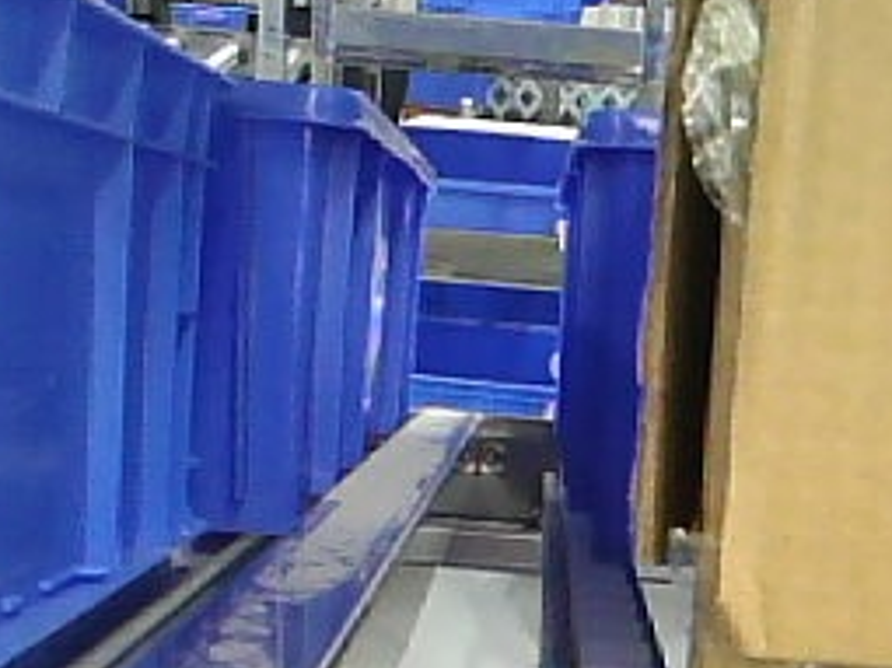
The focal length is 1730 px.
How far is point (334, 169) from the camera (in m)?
0.642
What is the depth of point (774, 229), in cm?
31.4
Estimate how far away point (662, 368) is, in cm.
33.9
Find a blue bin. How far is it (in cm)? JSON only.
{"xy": [610, 166], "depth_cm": 63.9}
